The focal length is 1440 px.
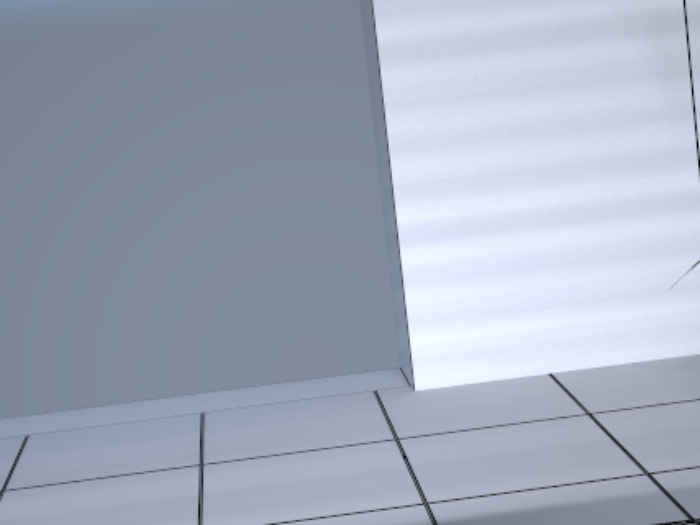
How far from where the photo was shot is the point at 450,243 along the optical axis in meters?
4.97

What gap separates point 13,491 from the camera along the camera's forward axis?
4407 mm

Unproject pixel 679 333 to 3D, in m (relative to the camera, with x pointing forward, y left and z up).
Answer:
(5.10, -1.14, -0.24)

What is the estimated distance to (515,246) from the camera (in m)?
4.99

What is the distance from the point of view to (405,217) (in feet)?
16.2

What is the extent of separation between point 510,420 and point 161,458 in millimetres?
1096

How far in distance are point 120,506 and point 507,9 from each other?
2067 mm

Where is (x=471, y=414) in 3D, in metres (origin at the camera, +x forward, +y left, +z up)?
(4.69, -0.39, -0.48)

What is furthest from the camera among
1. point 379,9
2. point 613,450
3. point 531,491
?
point 379,9

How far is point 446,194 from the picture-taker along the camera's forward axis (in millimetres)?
4940

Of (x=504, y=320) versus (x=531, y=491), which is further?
(x=504, y=320)

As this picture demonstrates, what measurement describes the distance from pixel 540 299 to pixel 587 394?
411mm

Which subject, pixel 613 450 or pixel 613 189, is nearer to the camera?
pixel 613 450

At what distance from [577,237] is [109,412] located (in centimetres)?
177

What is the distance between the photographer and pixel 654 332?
16.7ft

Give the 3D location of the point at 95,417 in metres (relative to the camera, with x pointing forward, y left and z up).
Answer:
(5.16, 0.90, -0.55)

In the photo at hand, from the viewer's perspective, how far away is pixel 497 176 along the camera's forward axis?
4946mm

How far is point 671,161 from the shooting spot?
16.4 feet

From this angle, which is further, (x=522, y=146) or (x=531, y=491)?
(x=522, y=146)

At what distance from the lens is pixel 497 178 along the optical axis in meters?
4.95

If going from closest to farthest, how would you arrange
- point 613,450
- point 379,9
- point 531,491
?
point 531,491 → point 613,450 → point 379,9

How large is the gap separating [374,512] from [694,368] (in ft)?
5.08

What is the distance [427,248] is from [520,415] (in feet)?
2.25
